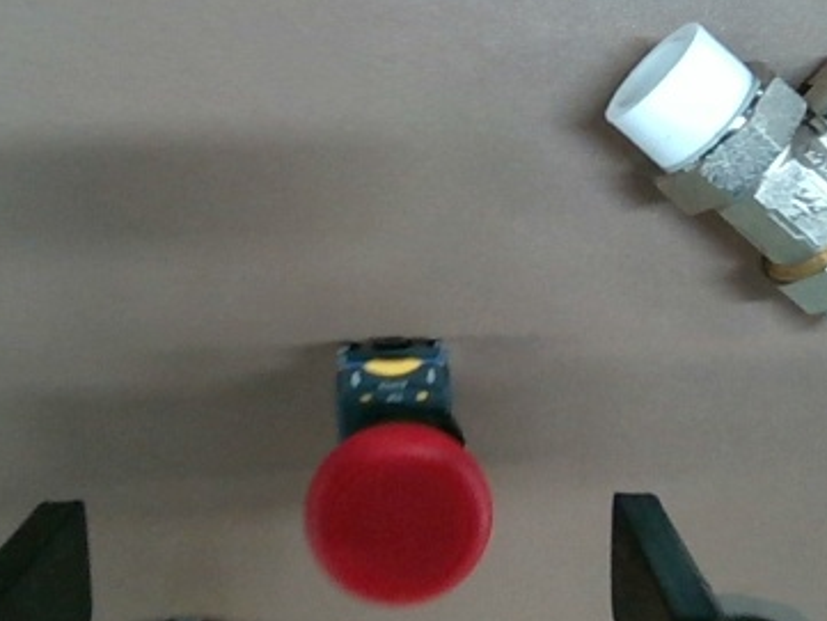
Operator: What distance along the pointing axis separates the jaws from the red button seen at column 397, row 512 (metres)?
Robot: ~0.016 metres
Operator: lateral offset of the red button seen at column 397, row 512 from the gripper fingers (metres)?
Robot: right 0.008 metres
